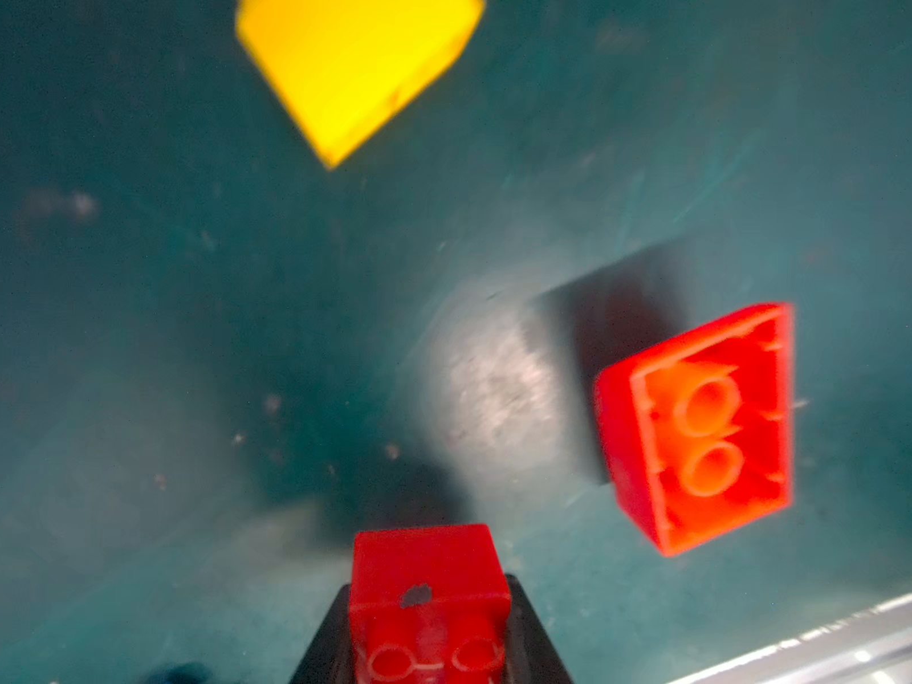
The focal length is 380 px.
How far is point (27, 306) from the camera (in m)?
0.08
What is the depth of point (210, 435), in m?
0.09
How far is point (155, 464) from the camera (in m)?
0.09
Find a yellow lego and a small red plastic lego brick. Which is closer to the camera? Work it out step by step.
Yellow lego: at (346, 58), depth ≈ 5.7 cm
Small red plastic lego brick: at (695, 402), depth ≈ 8.7 cm
Depths: 5.7 < 8.7
Closer to the camera: yellow lego
